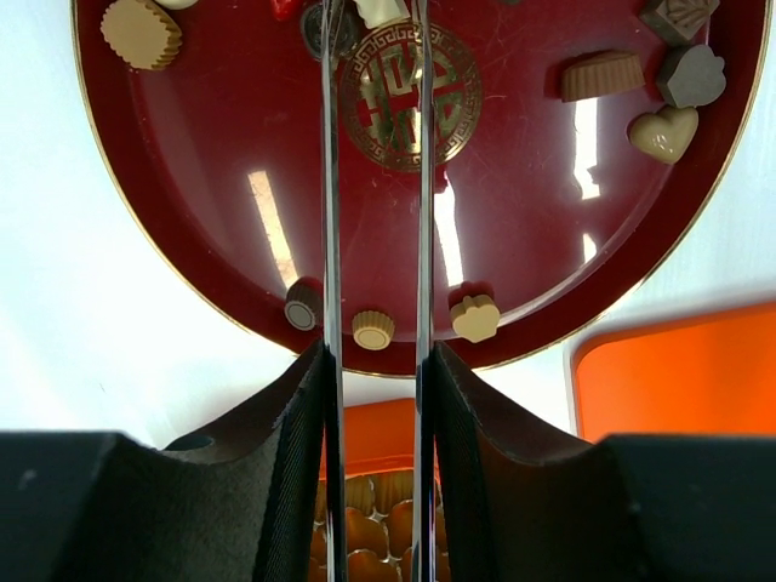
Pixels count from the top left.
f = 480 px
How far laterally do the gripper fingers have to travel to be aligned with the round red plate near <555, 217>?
Right: 94 millimeters.
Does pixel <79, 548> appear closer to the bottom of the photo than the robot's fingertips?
Yes.
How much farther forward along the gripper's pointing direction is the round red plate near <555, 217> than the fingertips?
113 millimeters.
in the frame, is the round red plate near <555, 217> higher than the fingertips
Yes.
